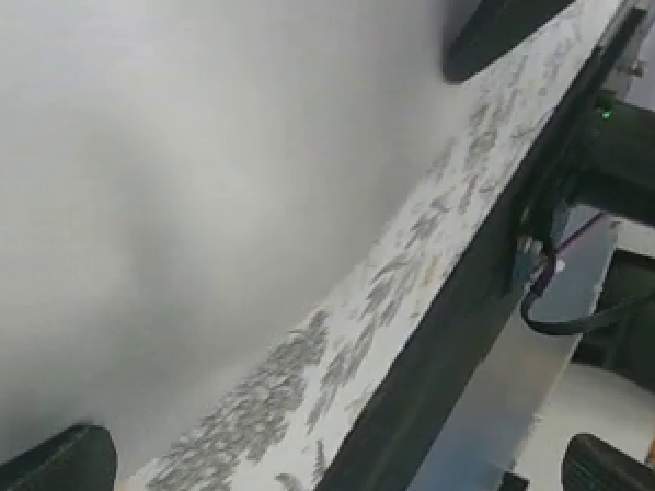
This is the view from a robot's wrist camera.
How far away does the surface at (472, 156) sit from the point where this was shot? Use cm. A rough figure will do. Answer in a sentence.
The estimated depth of the surface at (472, 156) from the camera is 34 centimetres.
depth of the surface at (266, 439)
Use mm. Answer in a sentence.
The surface at (266, 439) sits 251 millimetres from the camera.
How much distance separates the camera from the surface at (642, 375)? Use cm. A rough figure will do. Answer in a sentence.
The depth of the surface at (642, 375) is 260 centimetres.
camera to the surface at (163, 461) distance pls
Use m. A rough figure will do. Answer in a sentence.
In camera coordinates, the surface at (163, 461) has a depth of 0.20 metres.
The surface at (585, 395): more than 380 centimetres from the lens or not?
no
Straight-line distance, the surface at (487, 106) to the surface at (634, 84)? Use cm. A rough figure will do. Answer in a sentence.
The distance separating the surface at (487, 106) and the surface at (634, 84) is roughly 34 centimetres.
